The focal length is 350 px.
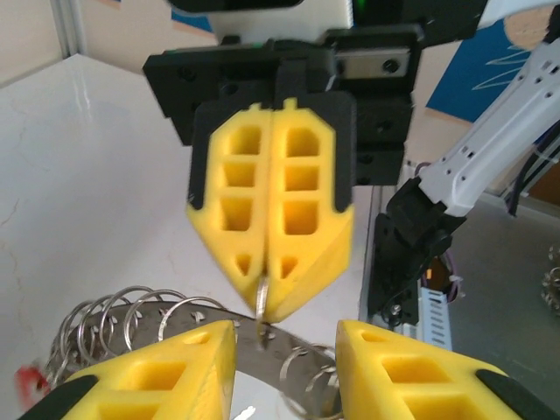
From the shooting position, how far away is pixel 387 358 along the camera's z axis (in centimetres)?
7.1

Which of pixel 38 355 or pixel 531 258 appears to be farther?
pixel 531 258

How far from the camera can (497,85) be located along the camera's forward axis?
2.006 feet

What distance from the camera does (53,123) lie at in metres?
0.590

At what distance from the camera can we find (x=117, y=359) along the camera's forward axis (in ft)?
0.237

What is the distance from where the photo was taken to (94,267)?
423 millimetres

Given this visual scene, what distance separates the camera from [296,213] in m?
0.103

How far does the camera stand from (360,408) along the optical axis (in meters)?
0.069

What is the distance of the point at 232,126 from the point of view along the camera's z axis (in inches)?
4.35

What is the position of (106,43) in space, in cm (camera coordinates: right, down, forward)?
(-39.4, -37.6, 77.0)

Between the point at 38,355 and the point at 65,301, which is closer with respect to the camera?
the point at 38,355

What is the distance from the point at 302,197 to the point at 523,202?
2.658 feet

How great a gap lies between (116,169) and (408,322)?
492 millimetres

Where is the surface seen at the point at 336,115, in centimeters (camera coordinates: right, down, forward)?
(1.7, -2.9, 10.6)

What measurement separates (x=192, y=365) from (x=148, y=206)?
18.76 inches

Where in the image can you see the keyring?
(132, 316)

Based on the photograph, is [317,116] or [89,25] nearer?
[317,116]

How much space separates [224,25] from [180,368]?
11.6 centimetres
